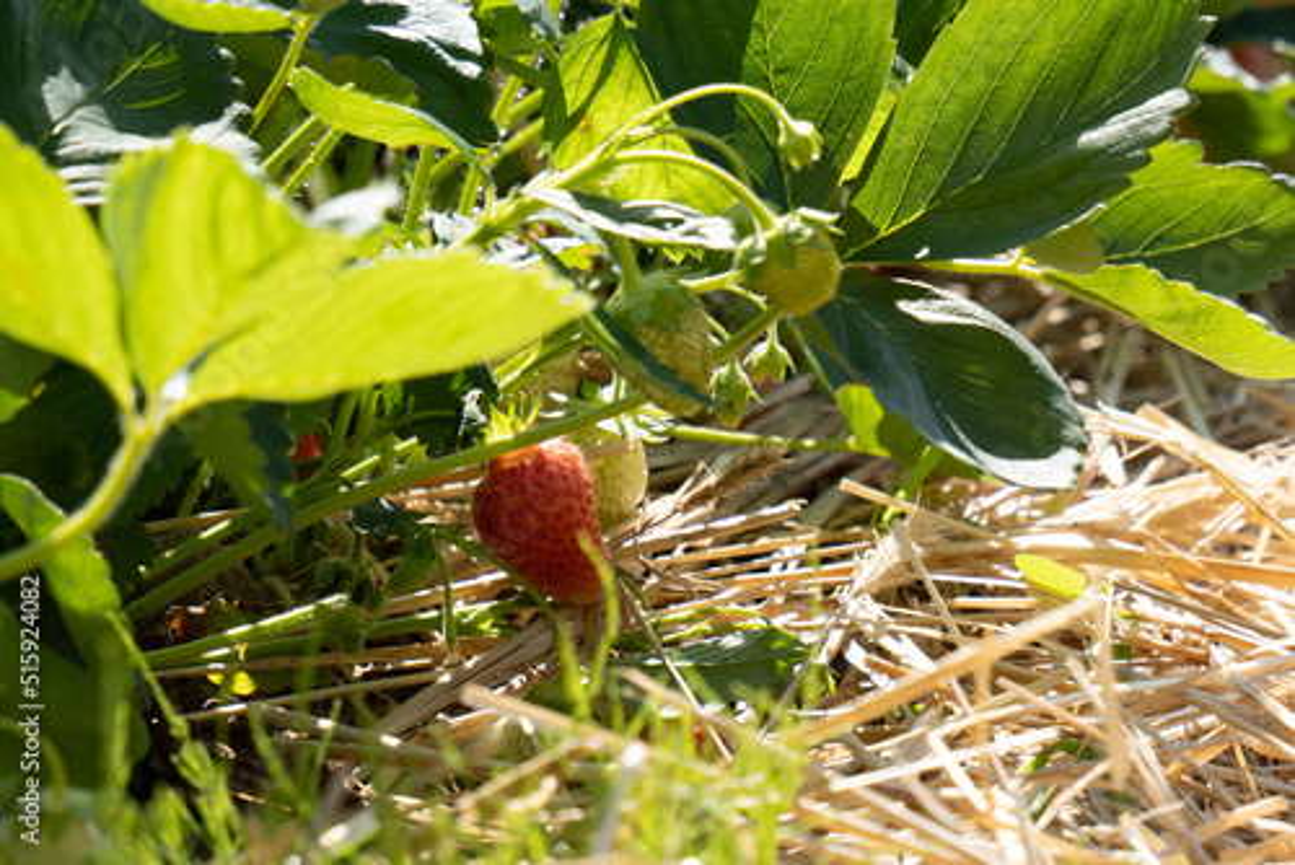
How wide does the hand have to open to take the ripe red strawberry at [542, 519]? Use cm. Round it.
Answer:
3 cm
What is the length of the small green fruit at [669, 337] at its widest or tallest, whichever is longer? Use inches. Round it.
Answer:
1 in
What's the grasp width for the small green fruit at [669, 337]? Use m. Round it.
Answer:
0.02 m
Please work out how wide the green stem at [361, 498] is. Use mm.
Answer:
3 mm
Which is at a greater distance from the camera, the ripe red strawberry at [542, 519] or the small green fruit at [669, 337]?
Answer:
the ripe red strawberry
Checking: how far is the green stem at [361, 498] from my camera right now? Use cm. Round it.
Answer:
40 cm
